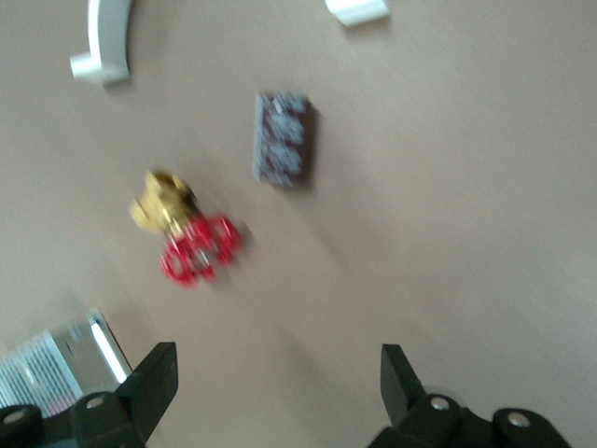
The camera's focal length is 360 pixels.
### Estimate the distance between the camera and the red valve located at (190, 244). [millimetres]
204 millimetres.

### Find the distance between the spot at (309, 52) and the spot at (536, 251). [millimetres]
167 millimetres.

### Range to the spot at (343, 122)? [millimetres]
210 millimetres.

### Compute the depth of the spot at (46, 286) in camera coordinates. [millimetres]
308 millimetres.

